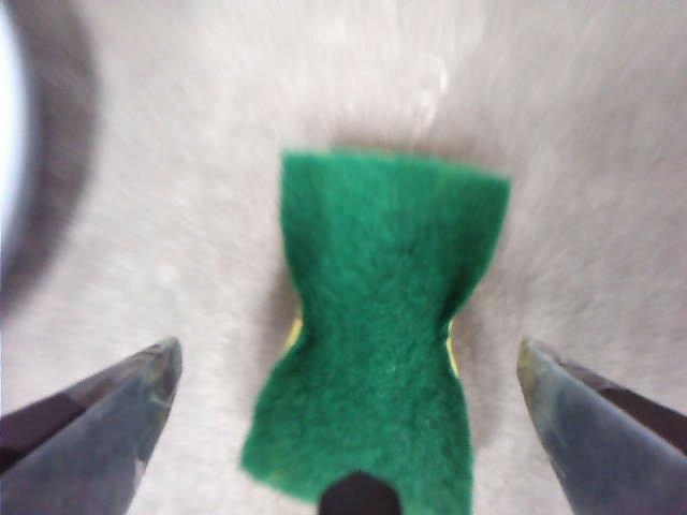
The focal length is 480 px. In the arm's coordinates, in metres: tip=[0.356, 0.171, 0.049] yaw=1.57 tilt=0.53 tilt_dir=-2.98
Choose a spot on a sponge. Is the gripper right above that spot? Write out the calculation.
Sponge: pixel (375, 377)
Going straight down, the gripper lands at: (352, 349)
Gap right in the image ≈ 0.006 m
Gap up in the image ≈ -0.007 m
Image right, in the arm's axes = (cos(yaw), sin(yaw)) = (cos(1.57), sin(1.57)) = (0.001, 1.000)
Image up, in the arm's axes = (-sin(yaw), cos(yaw)) = (-1.000, 0.001)
Move = gap right × image right + gap up × image up = 0.006 × (0.001, 1.000) + (-0.007) × (-1.000, 0.001) = (0.007, 0.006) m
Goal = tip + move = (0.356, 0.171) + (0.007, 0.006) = (0.363, 0.177) m
Distance to move = √(0.007² + 0.006²) = 0.009 m
Lined up (within 0.02 m)? 0.009 < 0.02, so yes
